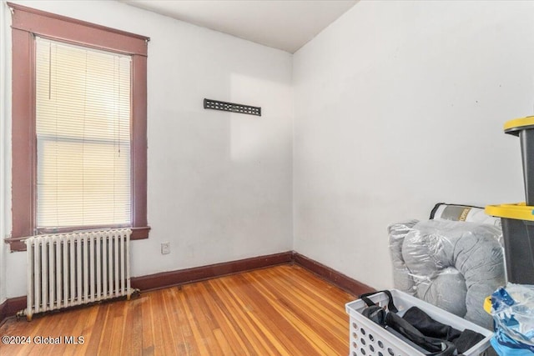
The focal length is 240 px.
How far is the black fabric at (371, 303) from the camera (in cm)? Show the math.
Edge pixels: (358, 298), (396, 307)
Real size ≈ 18.2 cm
Size in pixels = √((396 - 358)² + (307 - 298)²) = 39 px
Distance = focal length × real size / size in pixels = 240 × 18.2 / 39 = 112.0 cm
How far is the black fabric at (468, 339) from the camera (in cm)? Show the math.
Edge pixels: (457, 351), (482, 334)
Real size ≈ 10.9 cm
Size in pixels = √((482 - 457)² + (351 - 334)²) = 30 px
Distance = focal length × real size / size in pixels = 240 × 10.9 / 30 = 87.2 cm
